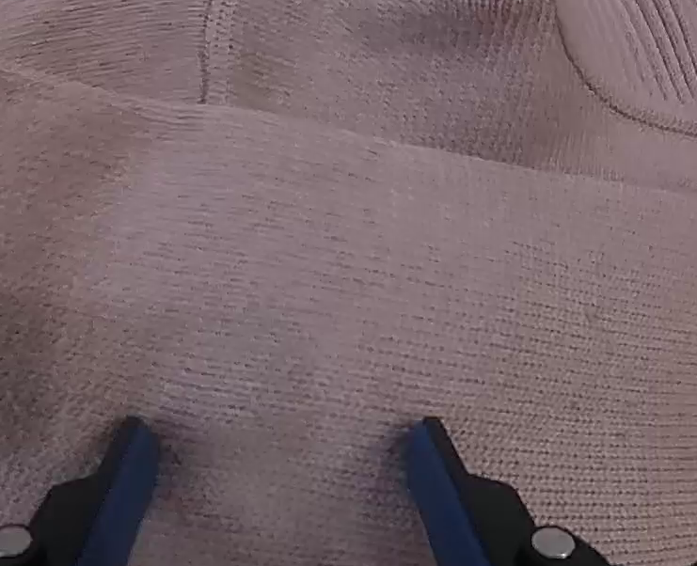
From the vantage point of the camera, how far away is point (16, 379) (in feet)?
0.330

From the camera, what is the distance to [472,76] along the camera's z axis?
0.148 m

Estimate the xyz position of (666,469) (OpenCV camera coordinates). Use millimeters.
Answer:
(84, 47, 129)

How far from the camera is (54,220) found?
112mm

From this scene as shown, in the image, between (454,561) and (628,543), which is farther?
(628,543)

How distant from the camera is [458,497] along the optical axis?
8.9 cm

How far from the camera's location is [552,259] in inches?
5.55

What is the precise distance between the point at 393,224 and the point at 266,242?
0.098 feet

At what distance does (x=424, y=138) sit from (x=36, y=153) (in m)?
0.093

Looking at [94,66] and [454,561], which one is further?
[94,66]

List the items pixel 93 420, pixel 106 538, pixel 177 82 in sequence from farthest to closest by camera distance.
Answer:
pixel 177 82, pixel 93 420, pixel 106 538

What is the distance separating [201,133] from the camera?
0.417ft

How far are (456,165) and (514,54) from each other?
4.0 centimetres

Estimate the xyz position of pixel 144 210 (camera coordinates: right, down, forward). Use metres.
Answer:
(-0.044, -0.016, 0.119)

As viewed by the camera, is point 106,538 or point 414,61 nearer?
point 106,538

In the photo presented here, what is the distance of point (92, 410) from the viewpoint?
0.341 ft

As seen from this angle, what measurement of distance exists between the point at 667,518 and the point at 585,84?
125 millimetres

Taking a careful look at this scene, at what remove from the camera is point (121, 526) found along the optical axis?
0.083 m

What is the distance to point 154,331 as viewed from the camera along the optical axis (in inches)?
4.41

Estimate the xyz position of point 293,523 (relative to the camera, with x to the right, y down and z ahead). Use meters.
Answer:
(-0.010, 0.047, 0.106)

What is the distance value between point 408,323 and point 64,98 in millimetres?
94

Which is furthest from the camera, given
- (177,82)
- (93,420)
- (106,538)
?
(177,82)

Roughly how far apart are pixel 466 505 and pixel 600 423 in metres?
0.060
